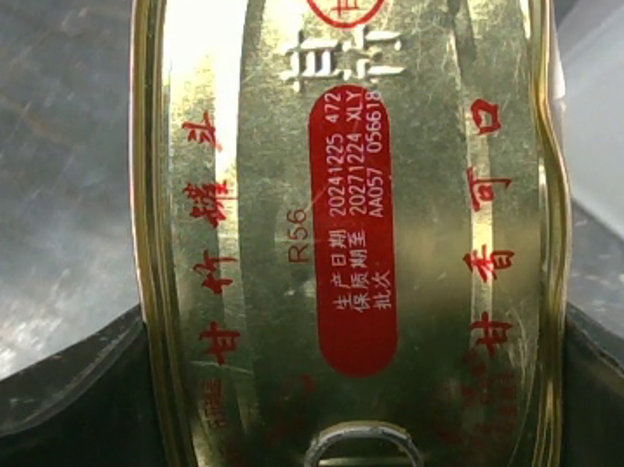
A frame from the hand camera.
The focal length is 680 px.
Question: Compared with point [6, 94], is point [244, 52] closer to the camera? (yes/no)
Answer: yes

Question: What depth would a depth sensor at the camera report for point [492, 450]? Answer in inches. Use a full sentence.
Answer: From where the picture was taken, point [492, 450] is about 4.4 inches away.

Question: Give the depth of point [146, 223] relative to the camera. Answer in inches. Use a full sentence.
Answer: Point [146, 223] sits 4.6 inches from the camera.

